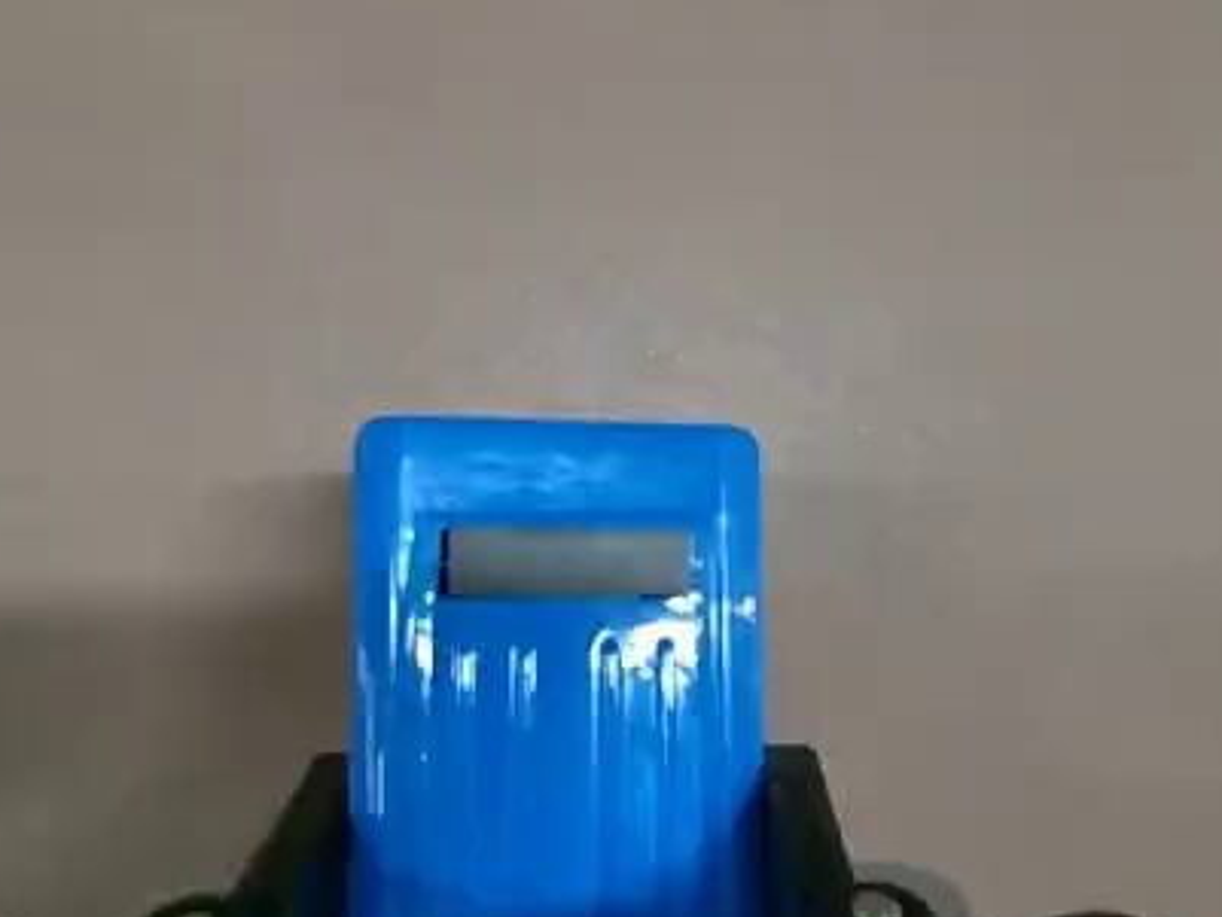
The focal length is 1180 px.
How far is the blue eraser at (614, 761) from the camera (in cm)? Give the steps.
Physical span ≈ 4.8 cm
Edge pixels: (351, 761), (760, 761)
Span in the image = 760 - 351 = 409 px
Depth = focal length · physical span / span in the image = 1180 · 4.8 / 409 = 13.8 cm
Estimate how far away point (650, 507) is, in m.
0.14
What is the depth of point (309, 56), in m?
0.21
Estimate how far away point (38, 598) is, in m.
0.19
